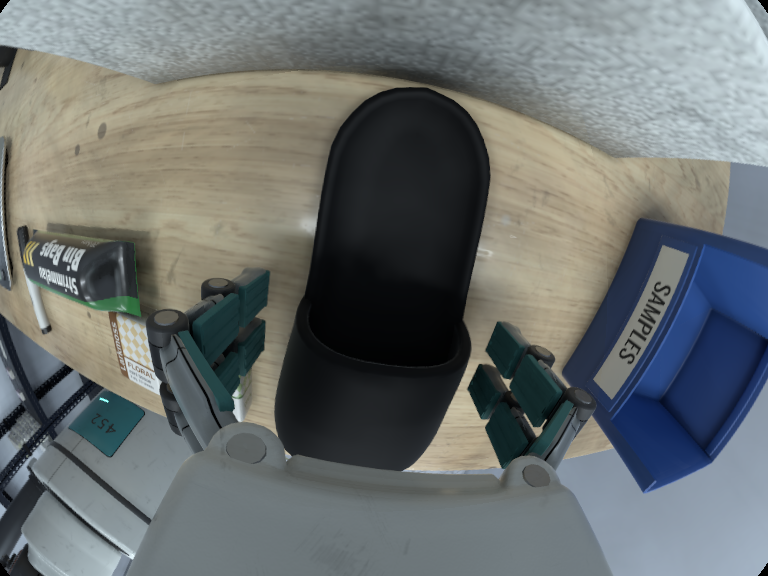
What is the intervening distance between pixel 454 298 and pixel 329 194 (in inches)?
3.20

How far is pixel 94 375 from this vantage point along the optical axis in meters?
0.197

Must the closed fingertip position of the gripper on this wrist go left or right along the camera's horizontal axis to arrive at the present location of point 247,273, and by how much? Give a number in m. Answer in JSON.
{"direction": "left", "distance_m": 0.060}

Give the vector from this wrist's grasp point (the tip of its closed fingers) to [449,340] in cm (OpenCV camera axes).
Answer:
(3.9, 0.3, 0.6)

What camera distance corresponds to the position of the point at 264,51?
0.095 m

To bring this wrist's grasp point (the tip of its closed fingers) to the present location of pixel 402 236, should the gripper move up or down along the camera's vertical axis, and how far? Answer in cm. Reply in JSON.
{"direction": "up", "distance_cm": 5.1}

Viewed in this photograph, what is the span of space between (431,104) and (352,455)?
0.590 ft

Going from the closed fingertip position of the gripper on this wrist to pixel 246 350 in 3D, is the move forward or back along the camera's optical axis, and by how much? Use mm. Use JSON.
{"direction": "back", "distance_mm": 29}

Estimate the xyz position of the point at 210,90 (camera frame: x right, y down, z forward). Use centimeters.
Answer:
(-10.7, -12.2, 12.3)

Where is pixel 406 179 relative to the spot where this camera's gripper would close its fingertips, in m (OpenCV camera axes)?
(0.014, -0.078, -0.018)

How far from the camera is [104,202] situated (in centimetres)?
14.0

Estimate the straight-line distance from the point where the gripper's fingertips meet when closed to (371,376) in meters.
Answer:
0.051

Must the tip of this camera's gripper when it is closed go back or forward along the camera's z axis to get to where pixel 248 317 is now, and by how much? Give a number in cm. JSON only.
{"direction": "back", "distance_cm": 3.3}

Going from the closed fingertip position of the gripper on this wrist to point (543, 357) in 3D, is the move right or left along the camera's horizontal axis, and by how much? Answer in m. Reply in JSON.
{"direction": "right", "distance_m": 0.074}

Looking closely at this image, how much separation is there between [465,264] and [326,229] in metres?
0.070

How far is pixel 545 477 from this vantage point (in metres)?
0.048

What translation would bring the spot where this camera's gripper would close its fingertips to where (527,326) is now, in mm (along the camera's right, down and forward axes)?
(103, 1, 33)

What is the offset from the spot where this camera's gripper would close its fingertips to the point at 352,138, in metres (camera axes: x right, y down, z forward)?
(-0.011, -0.095, -0.028)

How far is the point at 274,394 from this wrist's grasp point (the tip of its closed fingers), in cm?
10.8

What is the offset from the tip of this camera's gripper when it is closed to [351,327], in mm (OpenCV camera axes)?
(-15, -4, 7)
